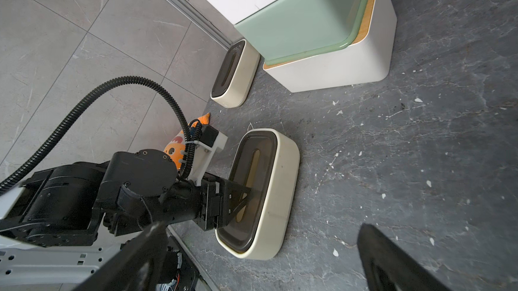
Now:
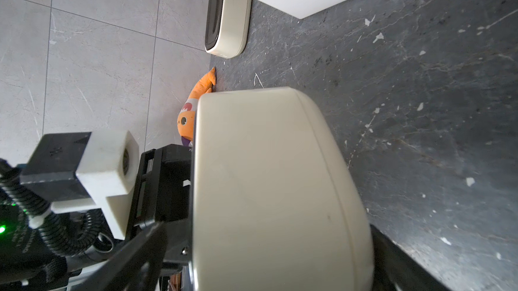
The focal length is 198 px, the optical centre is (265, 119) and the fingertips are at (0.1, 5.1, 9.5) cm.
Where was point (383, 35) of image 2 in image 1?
[342, 112]
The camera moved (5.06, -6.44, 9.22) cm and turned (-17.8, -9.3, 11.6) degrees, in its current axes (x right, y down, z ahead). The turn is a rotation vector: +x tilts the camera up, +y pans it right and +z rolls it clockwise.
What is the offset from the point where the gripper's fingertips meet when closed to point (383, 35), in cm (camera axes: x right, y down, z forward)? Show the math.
Same point in image 1: (342, 112)
Lens distortion: small, but non-square pixels can throw off triangulation
Depth by eye ≈ 20.4 cm
Right of the camera ≈ 12.2 cm
Down from the camera ≈ -8.1 cm
From the fingertips = (right, down, depth) − fingertips = (12.2, -8.1, 20.4) − (0.1, 5.1, 9.5) = (12.1, -13.2, 10.9) cm
Between the fingers? no
